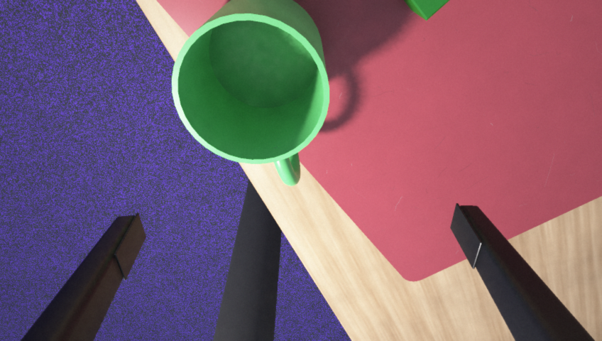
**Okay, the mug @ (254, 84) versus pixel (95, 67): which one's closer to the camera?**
The mug @ (254, 84).

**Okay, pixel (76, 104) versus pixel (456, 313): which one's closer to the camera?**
Pixel (456, 313).

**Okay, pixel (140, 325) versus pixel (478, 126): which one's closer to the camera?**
Pixel (478, 126).

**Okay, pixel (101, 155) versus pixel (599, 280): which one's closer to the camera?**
Pixel (599, 280).

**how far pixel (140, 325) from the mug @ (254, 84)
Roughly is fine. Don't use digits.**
One thousand seven hundred eighty-three millimetres.

